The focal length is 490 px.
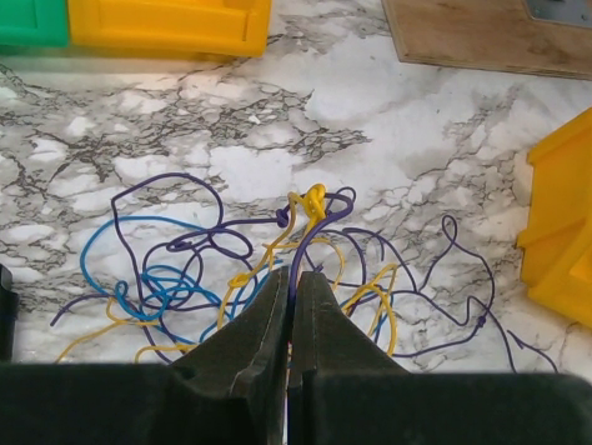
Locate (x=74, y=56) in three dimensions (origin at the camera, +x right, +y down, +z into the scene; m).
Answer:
(-0.141, -0.105, 0.317)

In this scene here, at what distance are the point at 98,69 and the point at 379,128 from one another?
204mm

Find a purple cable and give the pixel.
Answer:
[302, 245]

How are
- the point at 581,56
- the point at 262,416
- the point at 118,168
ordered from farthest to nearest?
the point at 581,56 → the point at 118,168 → the point at 262,416

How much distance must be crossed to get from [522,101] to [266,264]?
1.022 ft

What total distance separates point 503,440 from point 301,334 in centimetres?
6.7

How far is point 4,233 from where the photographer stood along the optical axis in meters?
0.267

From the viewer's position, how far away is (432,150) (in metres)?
0.395

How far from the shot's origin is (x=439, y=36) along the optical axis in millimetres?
431

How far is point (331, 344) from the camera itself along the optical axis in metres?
0.089

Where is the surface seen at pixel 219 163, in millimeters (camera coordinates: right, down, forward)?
(-50, -39, 325)

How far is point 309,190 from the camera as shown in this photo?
1.079 feet

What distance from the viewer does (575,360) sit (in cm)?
36.8

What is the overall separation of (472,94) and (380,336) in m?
0.247

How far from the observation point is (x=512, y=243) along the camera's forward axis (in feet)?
1.275

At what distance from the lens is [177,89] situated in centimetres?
33.4

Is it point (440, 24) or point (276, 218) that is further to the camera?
point (440, 24)

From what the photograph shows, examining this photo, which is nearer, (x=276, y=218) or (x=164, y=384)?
(x=164, y=384)
